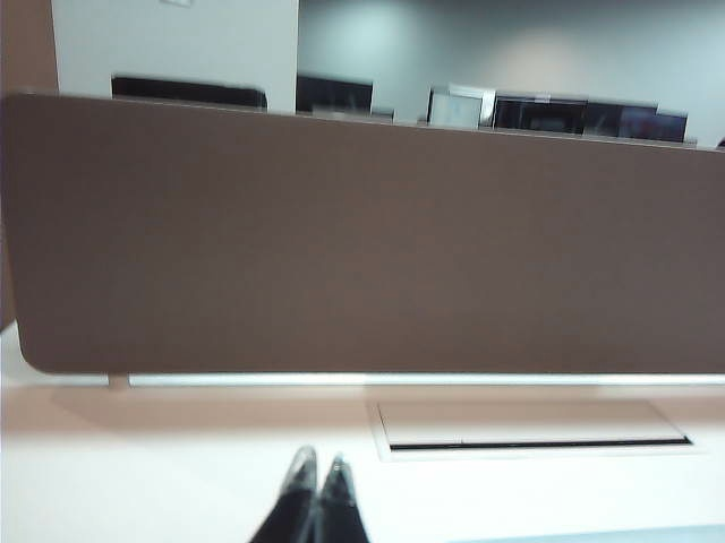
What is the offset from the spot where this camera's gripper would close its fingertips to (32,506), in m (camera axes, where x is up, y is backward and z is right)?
(-0.165, -0.351, -0.286)

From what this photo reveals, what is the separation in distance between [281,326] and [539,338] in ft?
1.119

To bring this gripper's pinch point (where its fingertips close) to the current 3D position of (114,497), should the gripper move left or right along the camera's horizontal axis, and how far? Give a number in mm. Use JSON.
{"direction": "left", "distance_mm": 222}

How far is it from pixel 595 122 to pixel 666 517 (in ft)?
14.624

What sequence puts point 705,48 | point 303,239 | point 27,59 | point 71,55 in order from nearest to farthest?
point 303,239 → point 27,59 → point 71,55 → point 705,48

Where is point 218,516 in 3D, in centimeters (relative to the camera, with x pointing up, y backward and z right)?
(-21.4, -45.4, -13.5)

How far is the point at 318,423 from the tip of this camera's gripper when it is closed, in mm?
524

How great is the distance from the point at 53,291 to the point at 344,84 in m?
4.181

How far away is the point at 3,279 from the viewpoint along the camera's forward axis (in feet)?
2.443

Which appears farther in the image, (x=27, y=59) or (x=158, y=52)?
(x=158, y=52)

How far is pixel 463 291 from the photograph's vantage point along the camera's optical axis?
643 mm

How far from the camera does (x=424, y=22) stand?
15.381 ft

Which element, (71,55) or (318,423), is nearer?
(318,423)

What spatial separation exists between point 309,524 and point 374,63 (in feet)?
16.859

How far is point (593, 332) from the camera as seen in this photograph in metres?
0.696

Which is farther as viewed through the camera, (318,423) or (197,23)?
(197,23)

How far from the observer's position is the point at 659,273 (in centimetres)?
67.5

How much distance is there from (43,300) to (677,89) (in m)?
5.234

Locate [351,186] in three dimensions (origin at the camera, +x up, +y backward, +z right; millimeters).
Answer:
(97, -571, -23)

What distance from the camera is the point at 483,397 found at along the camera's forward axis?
68.5cm

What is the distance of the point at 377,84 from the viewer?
4.864m

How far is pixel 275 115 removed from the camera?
0.533 m

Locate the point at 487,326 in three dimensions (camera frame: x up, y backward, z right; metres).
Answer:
(-0.070, -0.669, 0.150)

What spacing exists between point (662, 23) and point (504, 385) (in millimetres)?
4910

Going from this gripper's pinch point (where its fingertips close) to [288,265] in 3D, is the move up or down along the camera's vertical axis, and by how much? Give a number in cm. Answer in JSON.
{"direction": "up", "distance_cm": 4.7}

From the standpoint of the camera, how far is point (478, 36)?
4.678 m

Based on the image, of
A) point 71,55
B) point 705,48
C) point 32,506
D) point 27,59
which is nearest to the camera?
point 32,506
